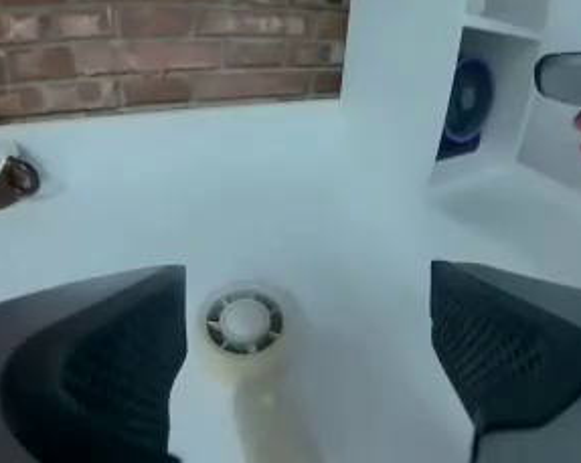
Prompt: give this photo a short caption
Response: gripper over a white surface

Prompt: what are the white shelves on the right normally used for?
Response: they're used for storing things or putting them on display.

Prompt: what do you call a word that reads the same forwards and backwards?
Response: a palindrome

Prompt: Estimate how far from the lens the fan seen at (260, 397) is.
Response: Approximately 234 mm.

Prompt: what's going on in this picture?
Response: two dark gripper fingers hover around a cream device with a round vented end on a white surface, with a brick wall behind and a white shelf unit to the right.

